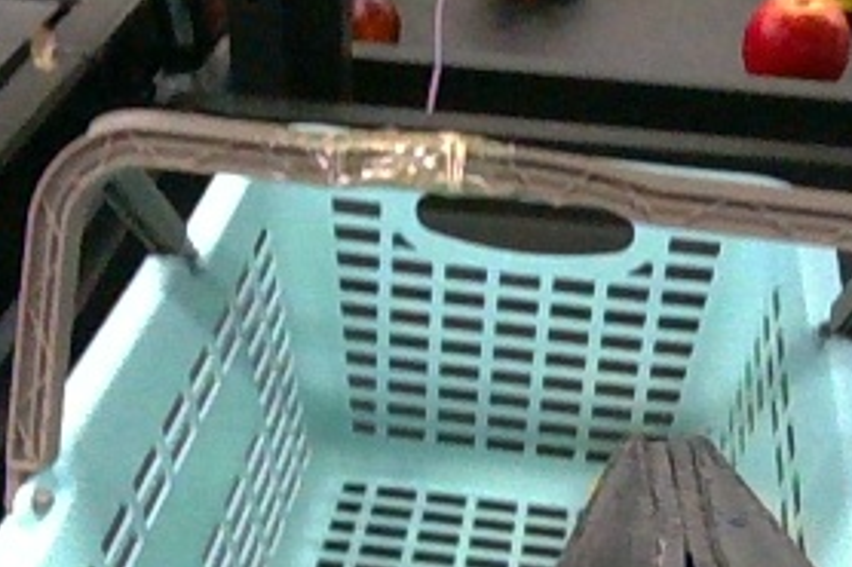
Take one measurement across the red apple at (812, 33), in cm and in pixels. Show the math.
Actual span ≈ 9.3 cm
Endpoints: (746, 33), (850, 33)
Span in the image = 850 - 746 = 104 px
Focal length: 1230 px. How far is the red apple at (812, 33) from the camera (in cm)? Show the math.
Distance from the camera = focal length * actual span / span in the image = 1230 * 9.3 / 104 = 110.0 cm
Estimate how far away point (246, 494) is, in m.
0.578
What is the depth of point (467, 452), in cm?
68.8
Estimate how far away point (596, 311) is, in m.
0.637
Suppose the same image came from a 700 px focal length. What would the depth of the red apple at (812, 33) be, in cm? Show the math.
Distance from the camera = focal length * actual span / span in the image = 700 * 9.3 / 104 = 62.6 cm
